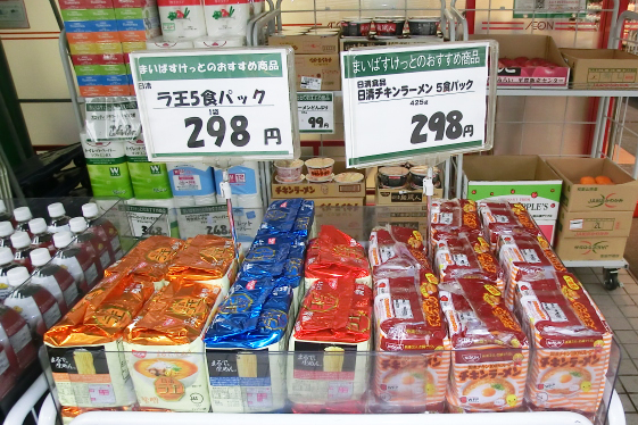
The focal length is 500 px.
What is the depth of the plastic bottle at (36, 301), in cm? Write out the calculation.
Endpoints: (7, 271), (56, 322)
Physical size ≈ 15.0 cm
Size in pixels = √((56 − 7)² + (322 − 271)²) = 71 px
Depth = focal length × physical size ÷ size in pixels = 500 × 15.0 ÷ 71 = 105.6 cm
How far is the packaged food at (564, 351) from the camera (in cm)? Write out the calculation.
Endpoints: (569, 273), (582, 412)
Physical size ≈ 23.8 cm
Size in pixels = √((582 − 569)² + (412 − 273)²) = 140 px
Depth = focal length × physical size ÷ size in pixels = 500 × 23.8 ÷ 140 = 85.0 cm
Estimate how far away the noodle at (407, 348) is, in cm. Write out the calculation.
Endpoints: (416, 271), (416, 410)
Physical size ≈ 23.8 cm
Size in pixels = 410 − 271 = 139 px
Depth = focal length × physical size ÷ size in pixels = 500 × 23.8 ÷ 139 = 85.6 cm
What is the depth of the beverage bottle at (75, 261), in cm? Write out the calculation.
Endpoints: (53, 235), (94, 283)
Physical size ≈ 15.1 cm
Size in pixels = √((94 − 53)² + (283 − 235)²) = 63 px
Depth = focal length × physical size ÷ size in pixels = 500 × 15.1 ÷ 63 = 119.8 cm
